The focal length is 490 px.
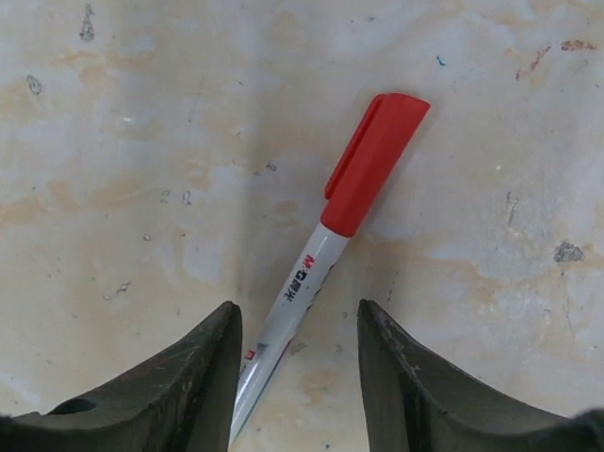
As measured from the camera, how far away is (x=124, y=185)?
6.11 inches

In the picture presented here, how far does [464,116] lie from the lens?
136 millimetres

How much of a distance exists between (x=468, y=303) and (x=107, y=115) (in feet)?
0.405

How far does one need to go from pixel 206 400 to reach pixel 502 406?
2.03 inches

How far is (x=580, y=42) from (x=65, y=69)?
0.147m

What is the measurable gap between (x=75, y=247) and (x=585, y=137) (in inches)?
6.20

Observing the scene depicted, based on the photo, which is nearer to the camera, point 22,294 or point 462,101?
point 462,101

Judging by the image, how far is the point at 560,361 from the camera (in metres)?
0.145

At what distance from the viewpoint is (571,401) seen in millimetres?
147

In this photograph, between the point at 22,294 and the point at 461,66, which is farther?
the point at 22,294

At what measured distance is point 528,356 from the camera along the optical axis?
14.6cm

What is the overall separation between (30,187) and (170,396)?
0.114 meters

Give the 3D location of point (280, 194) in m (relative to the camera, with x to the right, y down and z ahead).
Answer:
(-0.006, -0.009, 0.148)

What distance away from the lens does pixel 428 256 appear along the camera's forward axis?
14.5 centimetres

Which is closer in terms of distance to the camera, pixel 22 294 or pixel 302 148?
pixel 302 148

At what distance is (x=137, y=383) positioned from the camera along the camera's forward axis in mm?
85

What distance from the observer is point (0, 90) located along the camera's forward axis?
15.6cm

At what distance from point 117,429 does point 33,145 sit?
0.426ft

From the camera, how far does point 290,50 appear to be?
14.0 cm

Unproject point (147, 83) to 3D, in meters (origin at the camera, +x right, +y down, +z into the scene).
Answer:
(-0.046, -0.042, 0.148)

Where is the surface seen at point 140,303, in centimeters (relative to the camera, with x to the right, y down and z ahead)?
(-5.3, 2.6, 16.3)
